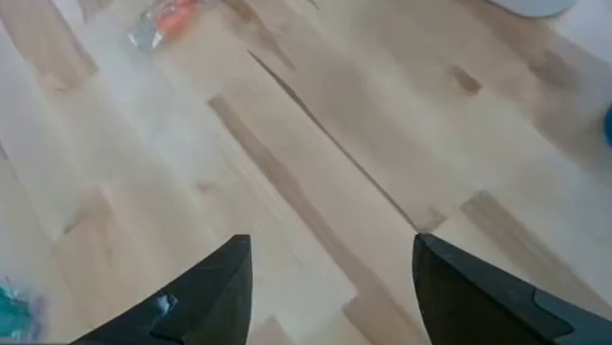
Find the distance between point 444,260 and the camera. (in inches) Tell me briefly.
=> Estimated at 3.5 in.
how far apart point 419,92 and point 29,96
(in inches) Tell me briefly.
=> Roughly 10.9 in in a straight line.
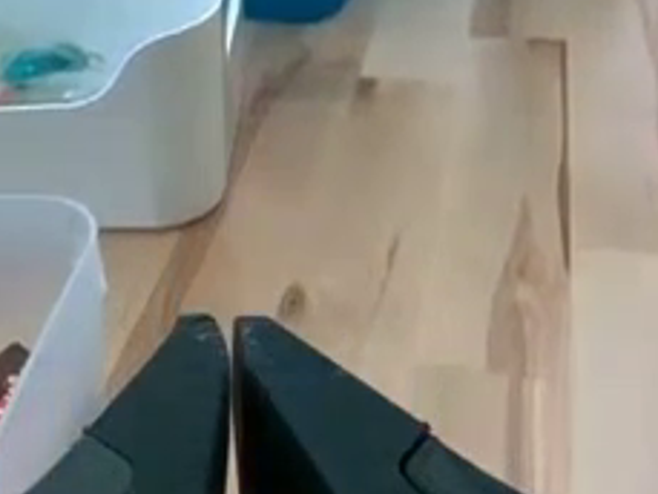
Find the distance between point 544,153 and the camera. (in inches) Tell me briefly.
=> Estimated at 14.8 in.
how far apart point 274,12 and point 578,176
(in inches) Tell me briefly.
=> Roughly 7.5 in in a straight line.
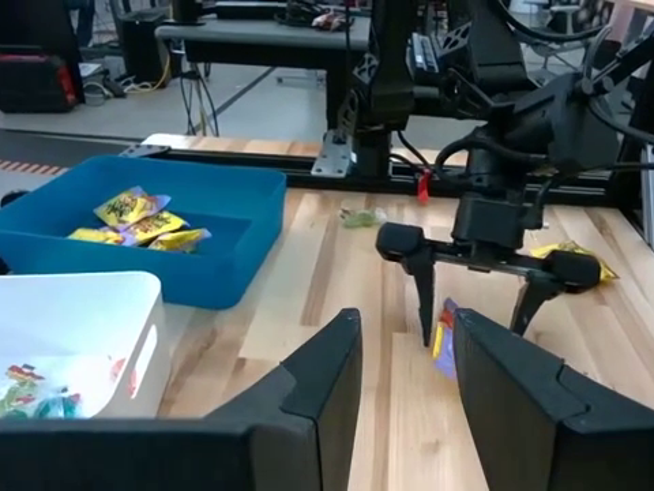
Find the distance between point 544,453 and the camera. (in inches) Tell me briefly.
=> Estimated at 2.3 in.
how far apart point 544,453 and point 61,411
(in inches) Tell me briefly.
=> Roughly 14.0 in in a straight line.
